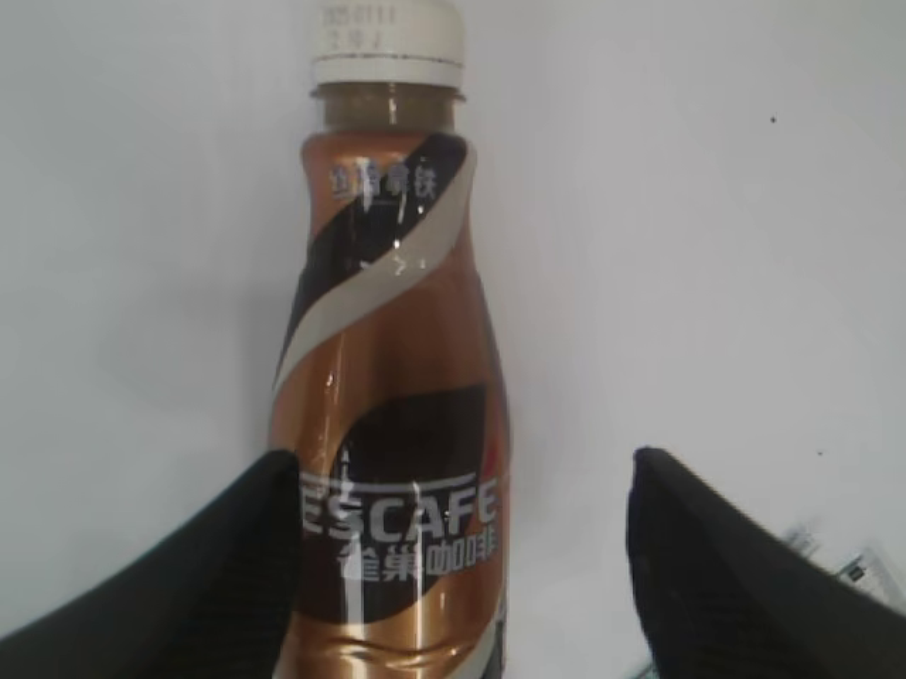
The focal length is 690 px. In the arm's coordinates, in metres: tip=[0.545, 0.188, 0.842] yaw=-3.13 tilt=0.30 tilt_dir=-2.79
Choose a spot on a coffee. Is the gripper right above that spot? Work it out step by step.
Coffee: at (390, 425)
Where the gripper would land: (433, 443)
Gap right in the picture ≈ -0.008 m
Gap up in the picture ≈ 0.004 m
Picture right, in the arm's axes = (cos(yaw), sin(yaw)) = (cos(-3.13), sin(-3.13)) = (-1.000, -0.012)
Picture up, in the arm's axes = (-sin(yaw), cos(yaw)) = (0.012, -1.000)
Move = gap right · picture right + gap up · picture up = -0.008 · (-1.000, -0.012) + 0.004 · (0.012, -1.000) = (0.008, -0.004) m
New position = tip + move = (0.545, 0.188) + (0.008, -0.004) = (0.553, 0.184) m
Length of the move = √(0.008² + (-0.004)²) = 0.009 m
Lined up (within 0.02 m)? 0.009 < 0.02, so yes
